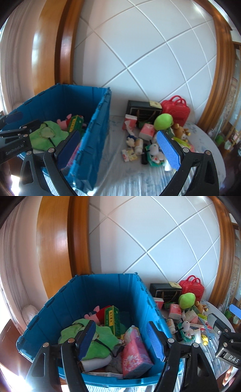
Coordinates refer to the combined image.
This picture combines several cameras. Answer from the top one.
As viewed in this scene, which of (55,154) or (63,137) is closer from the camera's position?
(55,154)

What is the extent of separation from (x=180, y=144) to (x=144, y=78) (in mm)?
568

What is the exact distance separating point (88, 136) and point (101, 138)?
0.312 ft

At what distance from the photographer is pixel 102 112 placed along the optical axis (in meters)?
0.343

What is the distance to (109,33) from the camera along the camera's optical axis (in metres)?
0.566

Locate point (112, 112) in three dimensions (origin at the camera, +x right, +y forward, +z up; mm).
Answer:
(-52, 849, -87)

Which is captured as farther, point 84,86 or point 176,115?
point 176,115

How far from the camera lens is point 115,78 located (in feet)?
2.367

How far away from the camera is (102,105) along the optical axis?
38.1cm

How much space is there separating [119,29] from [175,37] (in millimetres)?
487

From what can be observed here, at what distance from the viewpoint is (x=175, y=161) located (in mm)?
61

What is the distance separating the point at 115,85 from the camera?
74.6 centimetres

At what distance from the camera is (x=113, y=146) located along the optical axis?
0.531m

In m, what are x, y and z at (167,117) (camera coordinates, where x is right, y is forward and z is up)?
(0.295, 0.508, -0.087)

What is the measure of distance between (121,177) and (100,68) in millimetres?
733

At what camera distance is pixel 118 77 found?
72.0 centimetres

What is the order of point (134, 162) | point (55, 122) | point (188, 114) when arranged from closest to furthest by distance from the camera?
1. point (134, 162)
2. point (55, 122)
3. point (188, 114)
